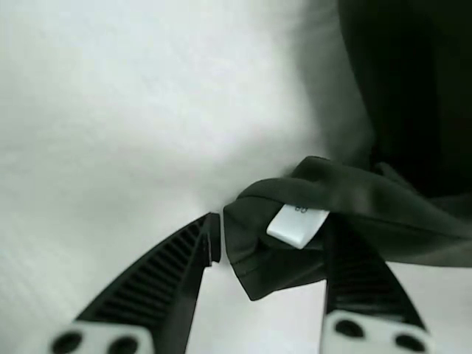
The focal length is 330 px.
To grasp the white label @ column 296, row 223, the gripper must open about 1.5 cm.
